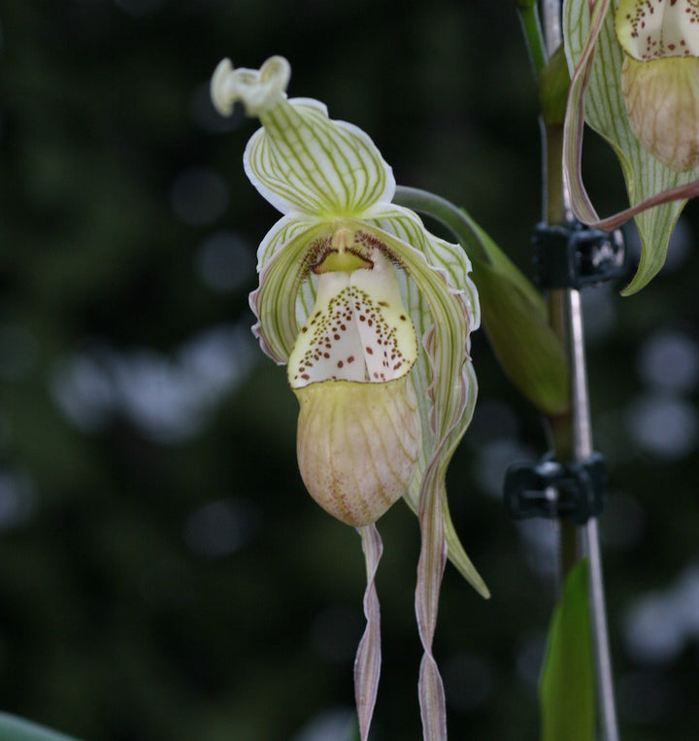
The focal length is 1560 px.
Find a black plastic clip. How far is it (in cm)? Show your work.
Location: (556, 488)
Edges: (505, 492), (604, 486)
Apparent span = sqrt((604 - 505)^2 + (492 - 486)^2) = 99 px
Physical span: about 2.5 cm
Depth = focal length * physical span / apparent span = 1560 * 2.5 / 99 = 39.4 cm
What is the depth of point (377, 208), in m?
0.372
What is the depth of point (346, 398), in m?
0.370
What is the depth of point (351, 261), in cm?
39.1
